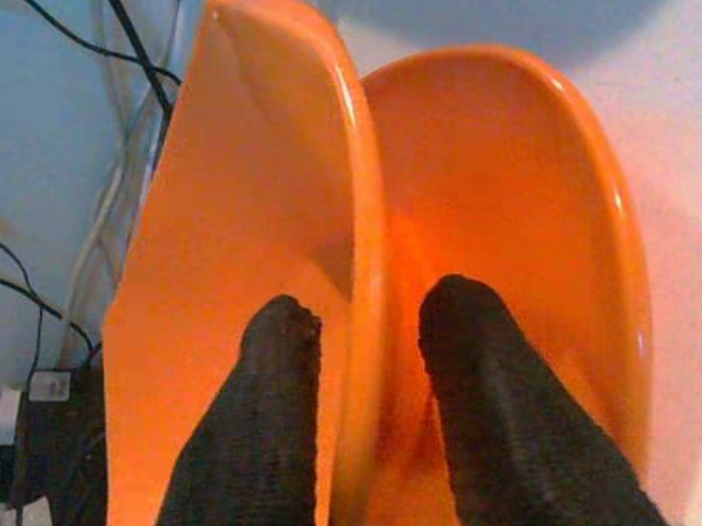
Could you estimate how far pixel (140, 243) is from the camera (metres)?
0.248 metres

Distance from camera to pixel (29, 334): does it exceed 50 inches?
nope

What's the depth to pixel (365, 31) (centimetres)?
23.4 centimetres

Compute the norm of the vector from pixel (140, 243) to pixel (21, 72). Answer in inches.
10.4 inches

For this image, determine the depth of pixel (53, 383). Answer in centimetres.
50.1 centimetres

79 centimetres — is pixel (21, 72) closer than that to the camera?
yep

